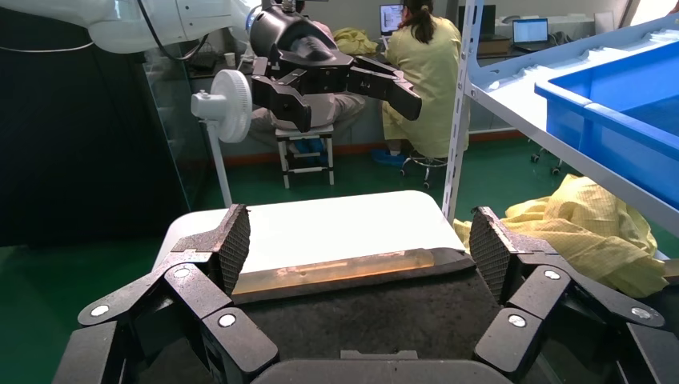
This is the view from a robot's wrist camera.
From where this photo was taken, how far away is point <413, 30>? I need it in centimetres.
187.0 cm.
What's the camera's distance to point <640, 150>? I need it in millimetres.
305 mm.
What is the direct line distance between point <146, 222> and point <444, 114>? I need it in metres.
1.823 m.
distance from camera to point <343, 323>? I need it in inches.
19.7 in.
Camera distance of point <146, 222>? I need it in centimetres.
195.8 cm.
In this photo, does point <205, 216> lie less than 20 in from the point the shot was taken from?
No.
